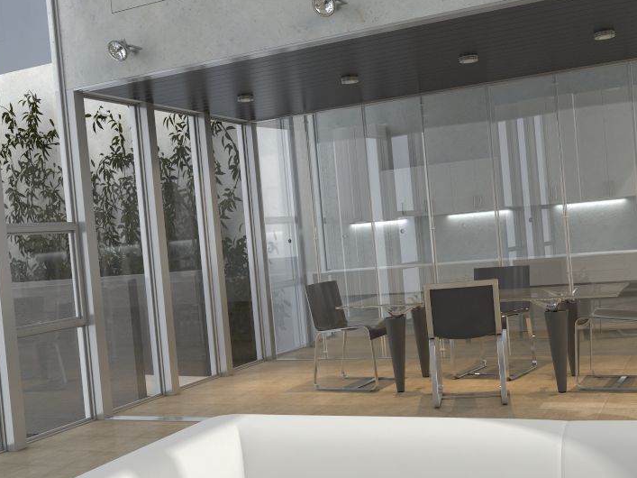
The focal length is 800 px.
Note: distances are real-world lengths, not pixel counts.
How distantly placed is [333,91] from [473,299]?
2788mm

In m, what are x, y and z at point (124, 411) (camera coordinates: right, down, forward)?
(-1.64, 1.47, 6.83)

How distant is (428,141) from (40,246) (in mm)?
3877

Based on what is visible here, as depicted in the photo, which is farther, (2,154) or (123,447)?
(2,154)

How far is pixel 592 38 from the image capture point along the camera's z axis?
6.21m

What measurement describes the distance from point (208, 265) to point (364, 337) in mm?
1820

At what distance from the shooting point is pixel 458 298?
574cm

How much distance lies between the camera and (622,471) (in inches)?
83.4

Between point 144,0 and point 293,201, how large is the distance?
315 cm

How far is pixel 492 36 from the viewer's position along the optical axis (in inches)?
232

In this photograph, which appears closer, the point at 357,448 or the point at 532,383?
the point at 357,448

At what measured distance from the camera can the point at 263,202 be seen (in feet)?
29.6

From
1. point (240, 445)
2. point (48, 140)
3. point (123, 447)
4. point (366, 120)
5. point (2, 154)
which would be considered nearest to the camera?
point (240, 445)

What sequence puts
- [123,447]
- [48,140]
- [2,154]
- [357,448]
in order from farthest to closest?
[48,140]
[2,154]
[123,447]
[357,448]

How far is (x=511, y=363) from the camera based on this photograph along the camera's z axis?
7.44m

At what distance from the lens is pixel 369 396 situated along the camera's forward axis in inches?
256

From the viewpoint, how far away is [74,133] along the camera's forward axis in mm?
6575

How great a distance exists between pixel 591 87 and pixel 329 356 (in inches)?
151

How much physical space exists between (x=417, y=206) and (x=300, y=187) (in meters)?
1.37

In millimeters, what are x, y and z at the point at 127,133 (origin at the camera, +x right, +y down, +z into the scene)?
(-1718, -944, 7292)

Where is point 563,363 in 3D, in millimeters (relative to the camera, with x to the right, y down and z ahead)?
(1845, 933, 5931)

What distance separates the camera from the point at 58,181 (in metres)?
6.49

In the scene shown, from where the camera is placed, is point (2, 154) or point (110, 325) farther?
point (110, 325)
